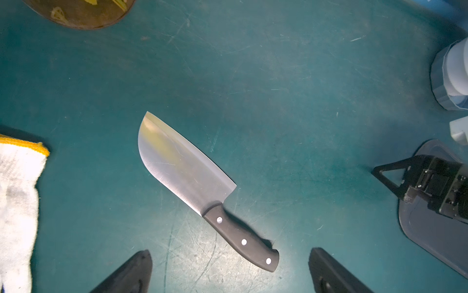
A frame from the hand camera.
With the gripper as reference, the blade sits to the left.
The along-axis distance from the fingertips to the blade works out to 13.3 cm.
